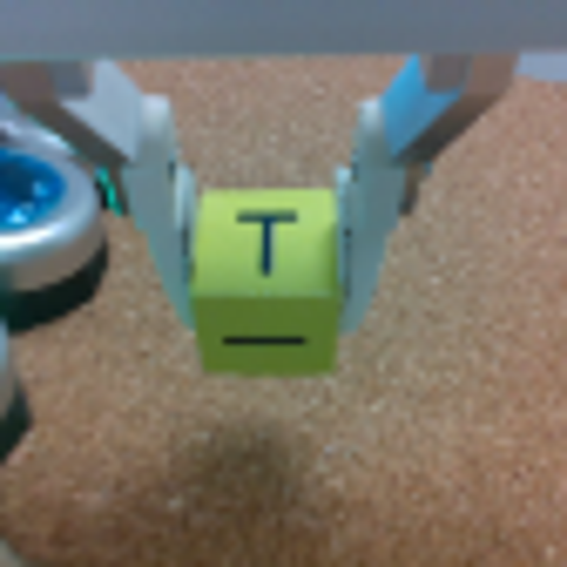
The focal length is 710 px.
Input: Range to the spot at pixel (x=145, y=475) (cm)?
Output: 22.6 cm
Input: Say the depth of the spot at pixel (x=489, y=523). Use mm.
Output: 228 mm
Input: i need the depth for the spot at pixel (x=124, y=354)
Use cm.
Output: 26.3 cm
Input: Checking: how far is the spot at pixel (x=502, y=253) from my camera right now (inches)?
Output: 13.4 in
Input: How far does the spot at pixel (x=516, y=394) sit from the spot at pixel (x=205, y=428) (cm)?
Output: 11.8 cm
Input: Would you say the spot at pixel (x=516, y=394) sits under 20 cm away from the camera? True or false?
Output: false
